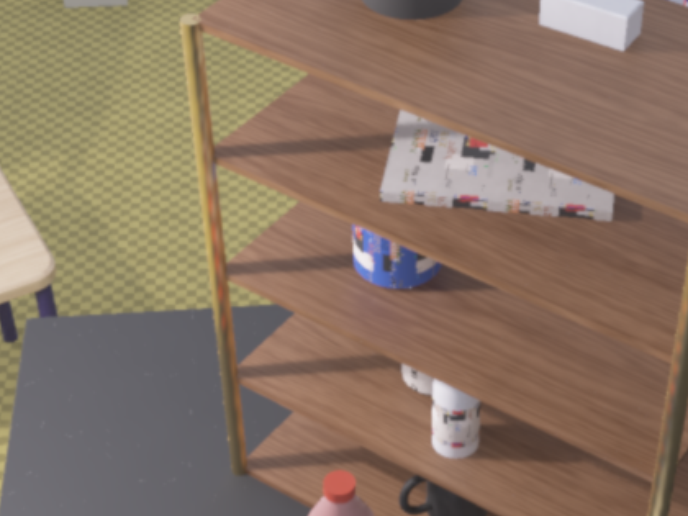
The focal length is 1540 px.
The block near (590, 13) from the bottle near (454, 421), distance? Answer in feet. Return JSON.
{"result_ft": 1.4}
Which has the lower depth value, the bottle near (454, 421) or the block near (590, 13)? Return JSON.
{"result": "block"}
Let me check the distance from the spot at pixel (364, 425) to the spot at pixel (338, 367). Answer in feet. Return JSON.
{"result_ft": 0.3}
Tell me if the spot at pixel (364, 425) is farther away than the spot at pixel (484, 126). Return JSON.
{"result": true}
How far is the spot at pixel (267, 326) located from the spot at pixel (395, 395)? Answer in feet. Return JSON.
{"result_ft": 1.1}
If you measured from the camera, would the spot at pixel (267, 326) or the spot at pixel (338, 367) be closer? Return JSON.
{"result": "spot at pixel (338, 367)"}
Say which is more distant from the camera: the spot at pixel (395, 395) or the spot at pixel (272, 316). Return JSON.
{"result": "spot at pixel (272, 316)"}
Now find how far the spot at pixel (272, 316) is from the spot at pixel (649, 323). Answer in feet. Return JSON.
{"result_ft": 2.4}
